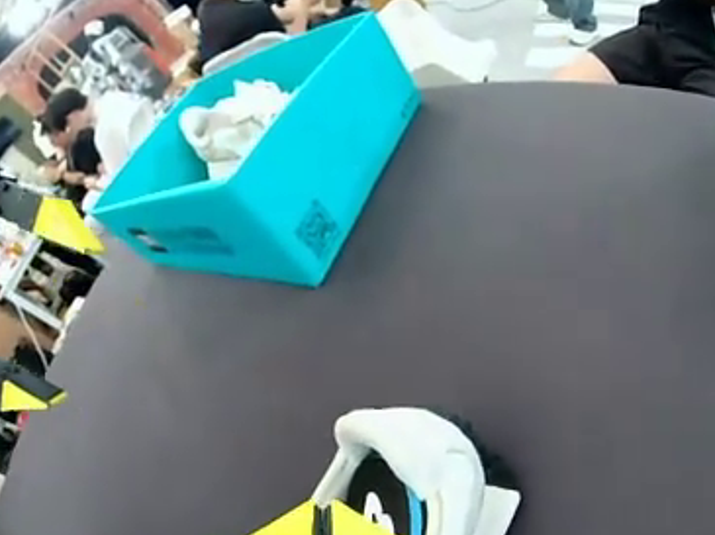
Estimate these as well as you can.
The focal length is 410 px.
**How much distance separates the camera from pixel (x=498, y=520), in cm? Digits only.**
18.2

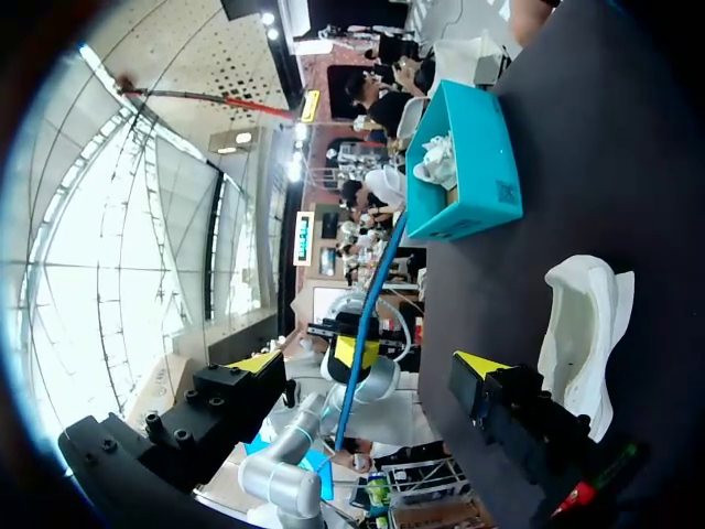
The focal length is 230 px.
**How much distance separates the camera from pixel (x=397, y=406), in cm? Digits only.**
88.9

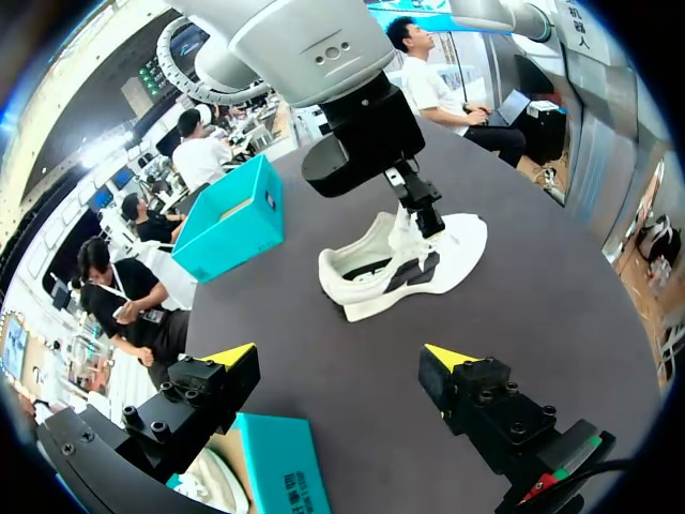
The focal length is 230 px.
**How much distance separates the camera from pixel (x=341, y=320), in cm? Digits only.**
37.2

